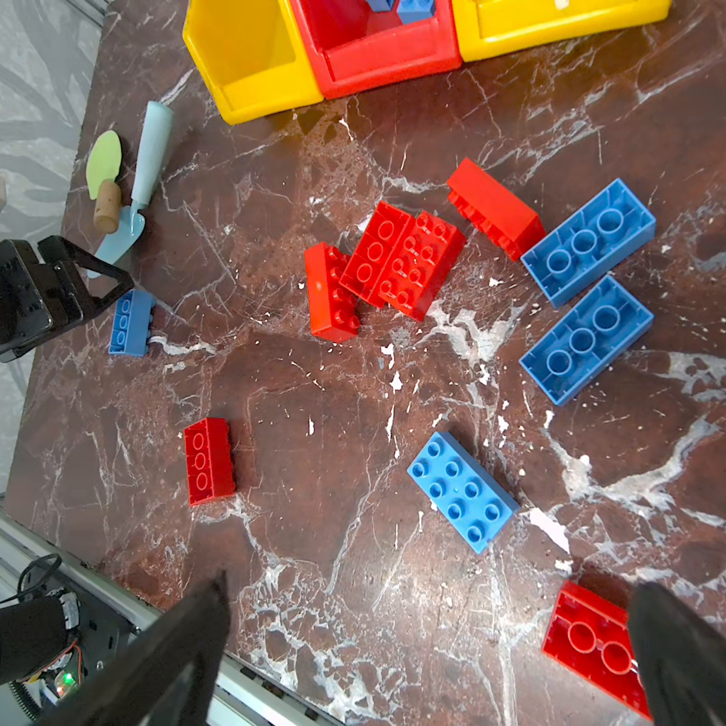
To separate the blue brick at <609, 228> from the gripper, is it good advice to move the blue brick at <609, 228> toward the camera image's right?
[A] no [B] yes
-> B
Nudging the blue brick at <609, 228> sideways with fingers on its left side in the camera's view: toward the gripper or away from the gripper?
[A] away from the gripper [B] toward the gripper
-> A
